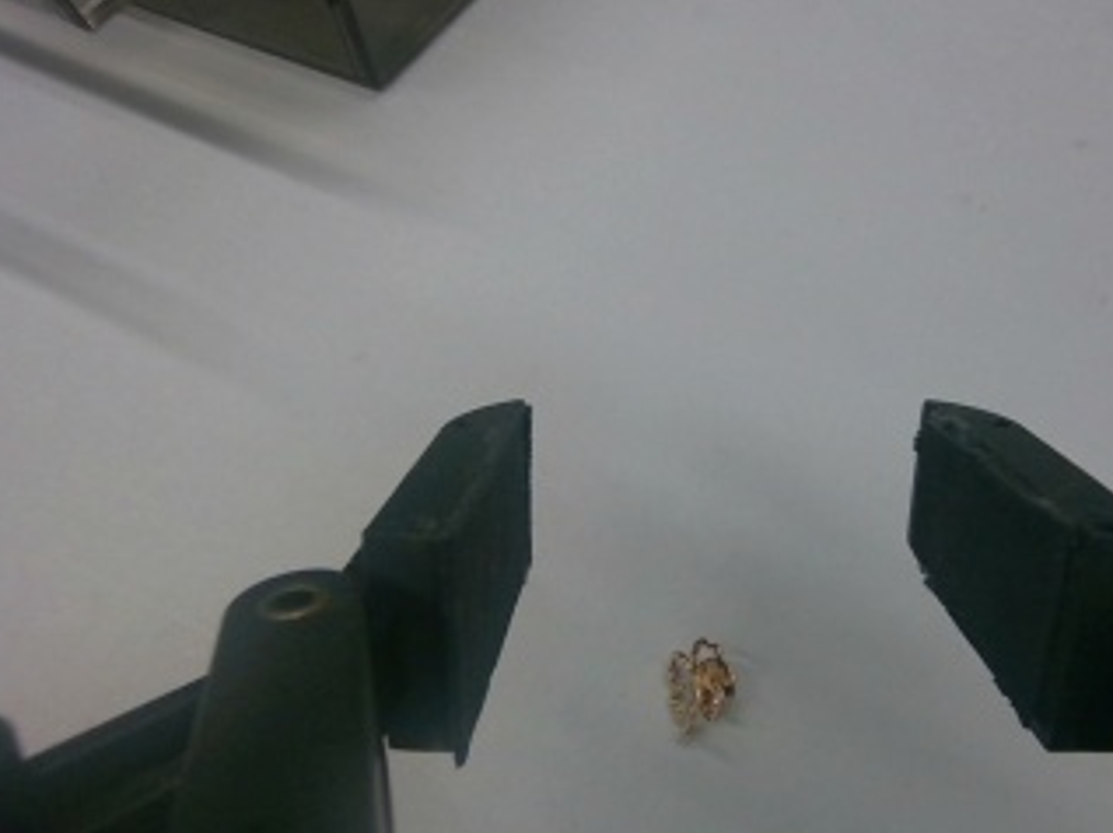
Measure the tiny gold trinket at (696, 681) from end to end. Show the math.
Actual size ≈ 1.5 cm
Edge pixels: (682, 652), (715, 718)
Size in pixels = sqrt((715 - 682)^2 + (718 - 652)^2) = 74 px
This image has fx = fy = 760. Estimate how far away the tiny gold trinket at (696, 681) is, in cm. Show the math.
Depth = focal length * actual size / size in pixels = 760 * 1.5 / 74 = 15.4 cm
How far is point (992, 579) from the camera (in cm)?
8.1
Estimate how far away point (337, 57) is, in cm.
26.3
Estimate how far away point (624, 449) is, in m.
0.20
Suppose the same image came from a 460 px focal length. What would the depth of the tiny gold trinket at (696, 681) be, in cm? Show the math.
Depth = focal length * actual size / size in pixels = 460 * 1.5 / 74 = 9.3 cm
